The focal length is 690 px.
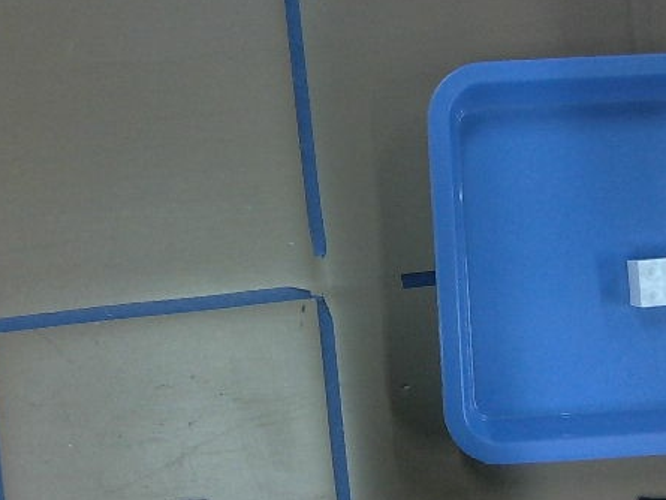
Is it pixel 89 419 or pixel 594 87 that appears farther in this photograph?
pixel 89 419

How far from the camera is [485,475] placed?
0.484 m

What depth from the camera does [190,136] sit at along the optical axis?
0.494 metres

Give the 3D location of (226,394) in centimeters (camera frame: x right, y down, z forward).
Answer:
(-7.5, 10.2, 49.3)

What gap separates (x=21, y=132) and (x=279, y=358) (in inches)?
9.46

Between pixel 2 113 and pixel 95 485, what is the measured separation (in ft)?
0.886

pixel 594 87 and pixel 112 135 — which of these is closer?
pixel 594 87

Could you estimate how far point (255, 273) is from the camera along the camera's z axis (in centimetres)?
49.2

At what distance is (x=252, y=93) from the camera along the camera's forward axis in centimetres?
49.2

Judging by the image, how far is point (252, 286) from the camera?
492 mm

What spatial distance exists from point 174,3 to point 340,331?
0.848 feet

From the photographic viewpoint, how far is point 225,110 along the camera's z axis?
49.3 centimetres

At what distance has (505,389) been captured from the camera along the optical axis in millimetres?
482

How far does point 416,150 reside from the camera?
19.14 inches

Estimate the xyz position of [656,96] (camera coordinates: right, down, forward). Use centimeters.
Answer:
(22.7, -10.8, 47.4)

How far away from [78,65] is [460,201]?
284mm

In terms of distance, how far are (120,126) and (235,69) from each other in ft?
0.296

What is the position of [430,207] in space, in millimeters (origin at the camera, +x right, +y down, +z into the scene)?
(69, -30, 485)

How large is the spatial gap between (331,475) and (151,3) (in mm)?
355

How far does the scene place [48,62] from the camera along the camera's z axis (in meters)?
0.498

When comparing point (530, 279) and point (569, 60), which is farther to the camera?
point (530, 279)
